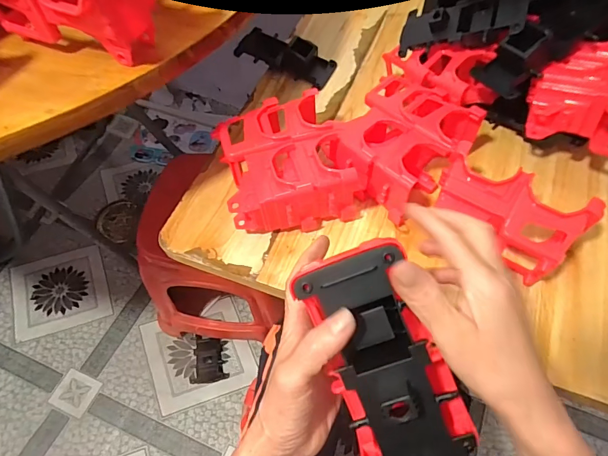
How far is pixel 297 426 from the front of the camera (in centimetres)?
26.5

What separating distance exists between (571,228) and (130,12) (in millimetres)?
432

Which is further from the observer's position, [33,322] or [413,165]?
[33,322]

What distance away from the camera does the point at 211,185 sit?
51.1cm

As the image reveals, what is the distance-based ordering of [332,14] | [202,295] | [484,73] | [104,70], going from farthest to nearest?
[202,295] → [332,14] → [484,73] → [104,70]

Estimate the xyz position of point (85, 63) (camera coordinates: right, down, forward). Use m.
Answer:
(-0.195, -0.147, 0.358)

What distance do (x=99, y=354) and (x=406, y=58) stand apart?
89.1 cm

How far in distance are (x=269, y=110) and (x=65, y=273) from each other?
0.846 metres

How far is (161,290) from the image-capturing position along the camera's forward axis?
79.0 centimetres

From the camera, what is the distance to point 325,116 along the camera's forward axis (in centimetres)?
57.0

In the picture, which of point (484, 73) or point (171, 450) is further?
point (171, 450)

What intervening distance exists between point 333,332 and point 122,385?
0.822m

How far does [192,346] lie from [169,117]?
30.20 inches

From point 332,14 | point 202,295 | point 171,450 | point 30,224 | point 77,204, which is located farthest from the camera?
point 77,204

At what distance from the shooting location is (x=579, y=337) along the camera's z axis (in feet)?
1.305

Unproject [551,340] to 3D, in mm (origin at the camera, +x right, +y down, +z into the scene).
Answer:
(245, 112, 398)

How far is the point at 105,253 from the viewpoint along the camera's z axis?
1.070 meters

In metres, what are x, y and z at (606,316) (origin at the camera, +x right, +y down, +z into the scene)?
(0.310, 0.091, 0.412)

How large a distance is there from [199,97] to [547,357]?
1.267 m

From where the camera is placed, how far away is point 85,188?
3.952 ft

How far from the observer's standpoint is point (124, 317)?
0.979 meters

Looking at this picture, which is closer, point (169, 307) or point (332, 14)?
point (332, 14)

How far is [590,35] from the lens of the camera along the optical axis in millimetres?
440
